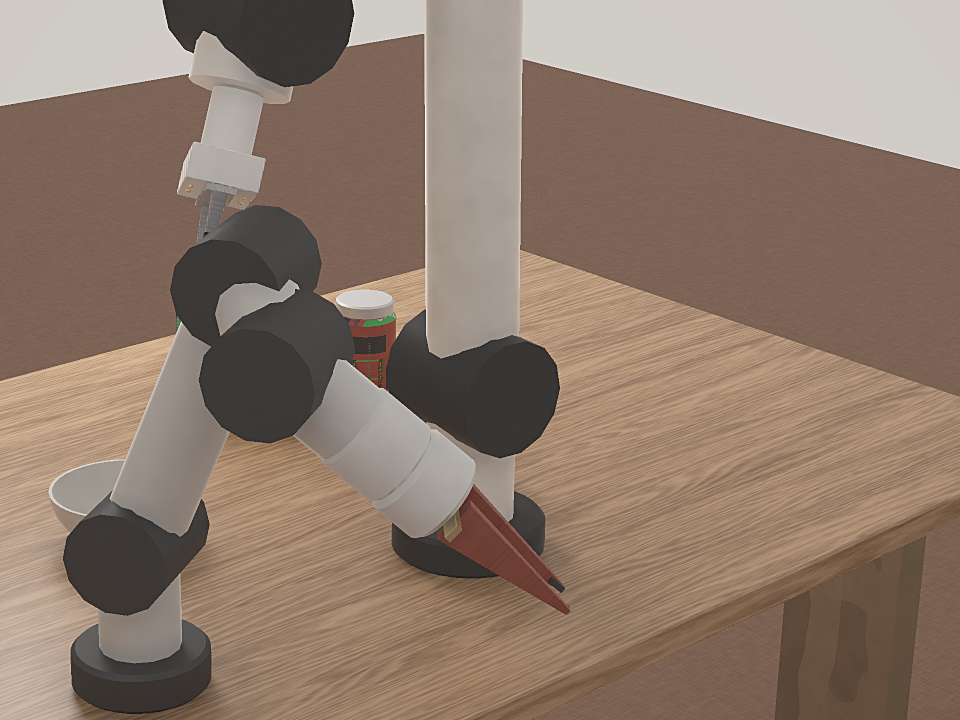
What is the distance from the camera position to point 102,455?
7.350 ft

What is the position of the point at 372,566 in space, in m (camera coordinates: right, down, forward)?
(-0.099, 0.189, 2.015)

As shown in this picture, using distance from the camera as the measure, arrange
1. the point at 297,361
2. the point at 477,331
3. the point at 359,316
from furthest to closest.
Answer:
the point at 359,316 → the point at 477,331 → the point at 297,361

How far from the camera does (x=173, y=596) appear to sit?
5.771 ft

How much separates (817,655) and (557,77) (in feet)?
15.613

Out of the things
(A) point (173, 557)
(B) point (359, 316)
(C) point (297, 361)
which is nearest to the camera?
(C) point (297, 361)

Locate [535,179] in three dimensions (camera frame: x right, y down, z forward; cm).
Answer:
(16.7, -54.3, 660.6)

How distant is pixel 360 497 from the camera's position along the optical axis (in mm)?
2159

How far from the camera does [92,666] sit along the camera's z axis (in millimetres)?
1751

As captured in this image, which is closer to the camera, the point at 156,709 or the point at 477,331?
the point at 156,709

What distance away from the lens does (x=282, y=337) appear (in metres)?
1.534

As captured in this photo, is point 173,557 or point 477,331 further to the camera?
point 477,331

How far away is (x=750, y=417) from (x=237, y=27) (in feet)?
2.895

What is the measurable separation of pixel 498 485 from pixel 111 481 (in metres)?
0.382

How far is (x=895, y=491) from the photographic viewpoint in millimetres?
2207

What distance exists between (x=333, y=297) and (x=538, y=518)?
0.759 meters

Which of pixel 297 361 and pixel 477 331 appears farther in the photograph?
pixel 477 331

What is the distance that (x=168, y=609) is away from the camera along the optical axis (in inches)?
69.12

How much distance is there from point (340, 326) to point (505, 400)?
0.374 metres

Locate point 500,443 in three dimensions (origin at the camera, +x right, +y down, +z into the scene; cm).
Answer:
(1.8, 7.5, 196.5)

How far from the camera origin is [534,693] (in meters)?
1.809

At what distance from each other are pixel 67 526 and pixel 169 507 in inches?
13.00

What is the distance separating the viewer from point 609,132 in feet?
23.485
